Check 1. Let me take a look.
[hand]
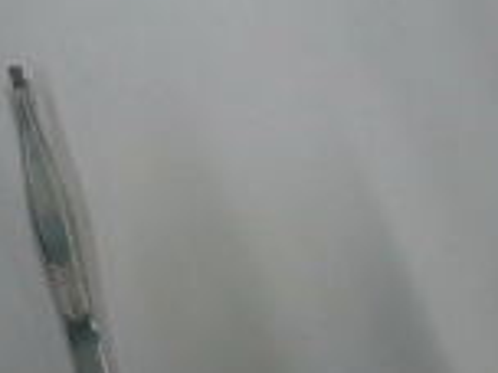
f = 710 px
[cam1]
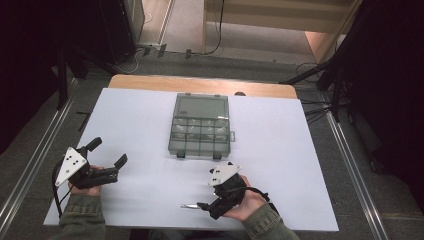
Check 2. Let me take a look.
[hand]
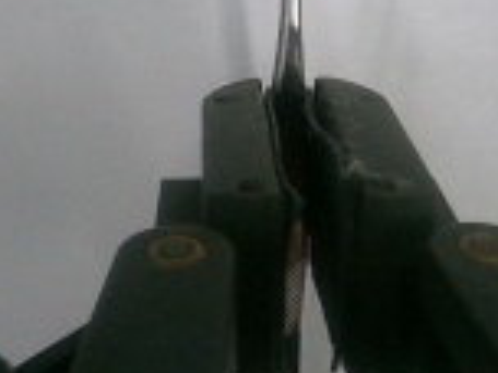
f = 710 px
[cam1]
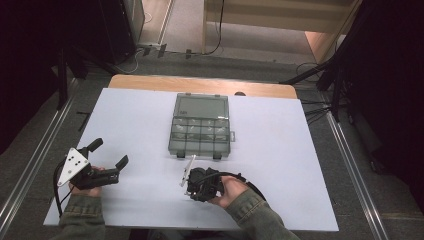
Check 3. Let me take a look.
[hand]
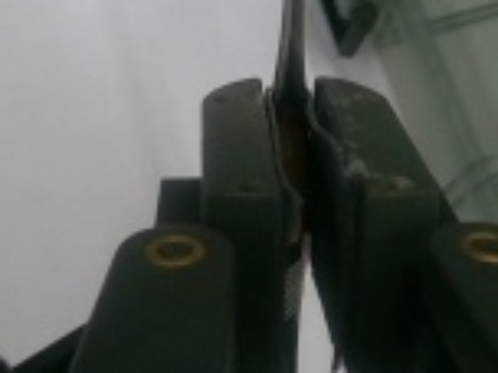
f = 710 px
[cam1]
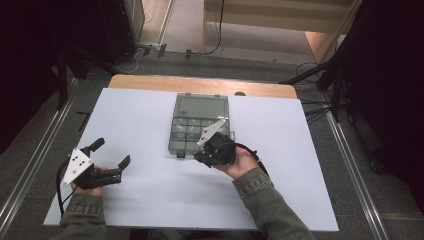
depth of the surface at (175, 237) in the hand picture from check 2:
7.8 cm
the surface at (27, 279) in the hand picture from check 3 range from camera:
18.2 cm
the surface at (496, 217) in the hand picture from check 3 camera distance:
14.8 cm
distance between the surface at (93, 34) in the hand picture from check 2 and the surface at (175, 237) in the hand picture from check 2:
6.6 cm
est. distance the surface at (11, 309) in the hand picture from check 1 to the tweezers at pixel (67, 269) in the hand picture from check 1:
1.3 cm
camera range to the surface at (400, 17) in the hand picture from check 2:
12.7 cm
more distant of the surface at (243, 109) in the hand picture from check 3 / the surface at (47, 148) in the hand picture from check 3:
The surface at (47, 148) in the hand picture from check 3
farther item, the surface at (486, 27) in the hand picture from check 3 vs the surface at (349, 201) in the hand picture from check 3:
The surface at (486, 27) in the hand picture from check 3
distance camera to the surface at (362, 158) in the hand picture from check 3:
8.7 cm
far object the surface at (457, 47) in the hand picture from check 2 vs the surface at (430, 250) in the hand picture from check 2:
The surface at (457, 47) in the hand picture from check 2
